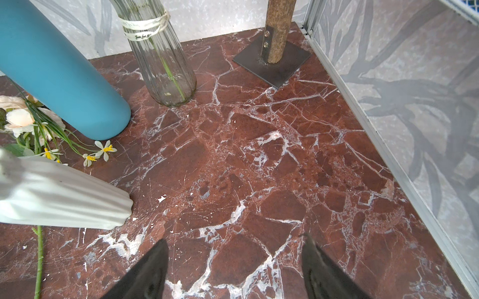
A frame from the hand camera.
The arm's lateral step to align the jaws with the green stem near 37,231 is 322mm to the left.
For pointing at the blue vase near 42,61, the required shift in the wrist image is up.
The distance separating the marble near 248,167 from the fingertips is 222mm.
Measured from the camera, the green stem near 37,231 is 273mm away.
The forward distance from the fingertips along the gripper's axis to the blue vase near 42,61 is 170mm.
